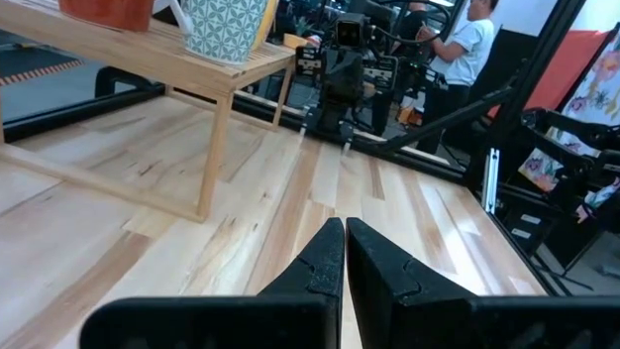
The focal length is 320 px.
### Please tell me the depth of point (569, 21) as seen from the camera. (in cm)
Roughly 62.4 centimeters.

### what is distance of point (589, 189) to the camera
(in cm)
72.7 centimeters or so.

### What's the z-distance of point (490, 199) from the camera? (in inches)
I'd estimate 27.2 inches.

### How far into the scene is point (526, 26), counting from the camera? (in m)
The depth is 4.814 meters.

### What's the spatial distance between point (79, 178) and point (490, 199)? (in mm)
Just about 736 millimeters.

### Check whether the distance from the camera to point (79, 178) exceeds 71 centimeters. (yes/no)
no

